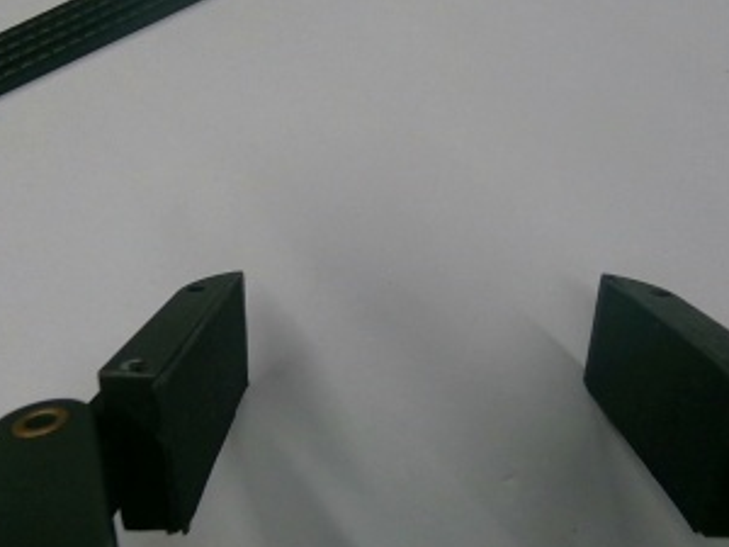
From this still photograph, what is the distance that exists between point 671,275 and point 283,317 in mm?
87

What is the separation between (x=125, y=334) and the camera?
11.5 centimetres

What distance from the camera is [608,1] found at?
0.538 ft

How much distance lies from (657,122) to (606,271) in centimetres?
5.1

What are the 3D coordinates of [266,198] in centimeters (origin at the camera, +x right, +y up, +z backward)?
(-2.4, 1.9, -13.1)

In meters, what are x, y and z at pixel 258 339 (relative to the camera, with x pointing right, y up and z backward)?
(-0.023, -0.014, -0.114)

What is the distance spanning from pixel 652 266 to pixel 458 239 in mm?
44

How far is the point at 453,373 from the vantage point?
0.11m

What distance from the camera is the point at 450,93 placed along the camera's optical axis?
0.481ft

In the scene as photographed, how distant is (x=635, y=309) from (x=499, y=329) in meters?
0.04

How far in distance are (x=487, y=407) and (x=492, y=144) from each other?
0.226 ft

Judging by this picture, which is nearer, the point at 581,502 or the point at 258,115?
the point at 581,502

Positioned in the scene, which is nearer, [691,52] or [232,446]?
[232,446]

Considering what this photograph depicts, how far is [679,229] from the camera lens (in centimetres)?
12.4

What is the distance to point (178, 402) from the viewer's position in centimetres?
6.6

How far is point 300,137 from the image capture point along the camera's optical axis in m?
0.14

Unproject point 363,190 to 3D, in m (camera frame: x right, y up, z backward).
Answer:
(0.000, 0.021, -0.132)

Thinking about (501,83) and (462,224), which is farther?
(501,83)

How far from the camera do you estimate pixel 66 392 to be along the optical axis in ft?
0.36

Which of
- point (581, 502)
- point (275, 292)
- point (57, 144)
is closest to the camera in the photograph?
point (581, 502)

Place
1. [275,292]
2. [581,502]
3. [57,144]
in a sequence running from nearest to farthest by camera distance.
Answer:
[581,502], [275,292], [57,144]

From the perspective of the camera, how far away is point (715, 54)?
151 millimetres
